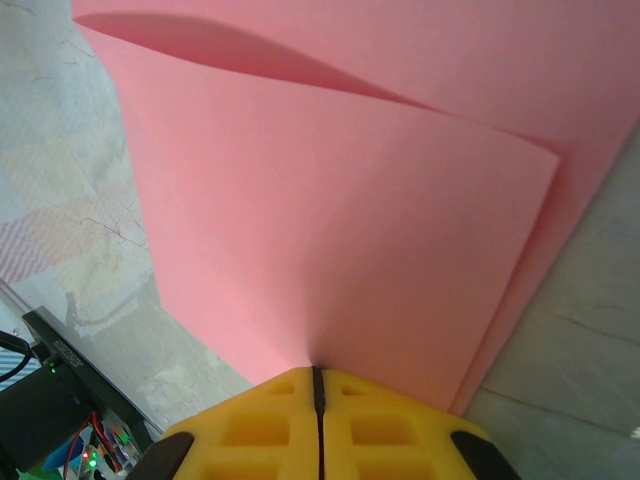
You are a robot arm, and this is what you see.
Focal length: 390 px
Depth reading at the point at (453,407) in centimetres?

7.0

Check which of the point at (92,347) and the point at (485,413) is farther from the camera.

point at (92,347)

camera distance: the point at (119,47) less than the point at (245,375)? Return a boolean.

True

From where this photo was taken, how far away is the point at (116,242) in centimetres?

14.1

